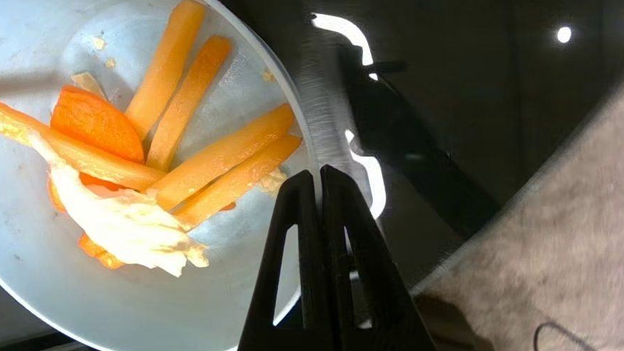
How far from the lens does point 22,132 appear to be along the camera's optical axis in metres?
0.136

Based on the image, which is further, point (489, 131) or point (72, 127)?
point (489, 131)

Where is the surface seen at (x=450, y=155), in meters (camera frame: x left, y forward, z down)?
(-0.066, 0.224, -0.009)

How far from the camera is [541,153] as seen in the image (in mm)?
227

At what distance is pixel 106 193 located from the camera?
0.146 m

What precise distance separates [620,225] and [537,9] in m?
0.684

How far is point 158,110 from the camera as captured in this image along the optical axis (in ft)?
0.501

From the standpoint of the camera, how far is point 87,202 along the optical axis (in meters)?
0.143

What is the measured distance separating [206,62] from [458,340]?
1.821ft

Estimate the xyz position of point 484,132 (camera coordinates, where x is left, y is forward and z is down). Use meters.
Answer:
(-0.081, 0.222, -0.020)

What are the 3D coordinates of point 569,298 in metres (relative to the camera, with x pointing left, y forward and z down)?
(-0.439, 0.797, 0.212)

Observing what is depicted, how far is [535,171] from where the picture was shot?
0.757 ft

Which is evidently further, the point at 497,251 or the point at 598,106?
the point at 497,251

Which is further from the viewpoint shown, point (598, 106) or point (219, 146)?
point (598, 106)

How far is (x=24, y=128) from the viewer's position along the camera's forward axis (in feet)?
0.446

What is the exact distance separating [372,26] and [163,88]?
0.097m

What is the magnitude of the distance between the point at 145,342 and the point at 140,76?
0.318ft

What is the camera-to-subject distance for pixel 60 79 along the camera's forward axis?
16.2 centimetres

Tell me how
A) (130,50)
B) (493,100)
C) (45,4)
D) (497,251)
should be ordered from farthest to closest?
(497,251) > (493,100) > (130,50) > (45,4)

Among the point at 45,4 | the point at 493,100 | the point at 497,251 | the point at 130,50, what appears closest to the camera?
the point at 45,4

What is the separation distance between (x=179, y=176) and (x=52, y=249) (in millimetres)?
65

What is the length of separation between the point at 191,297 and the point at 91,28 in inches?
4.09

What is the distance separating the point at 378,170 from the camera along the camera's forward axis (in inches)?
8.81
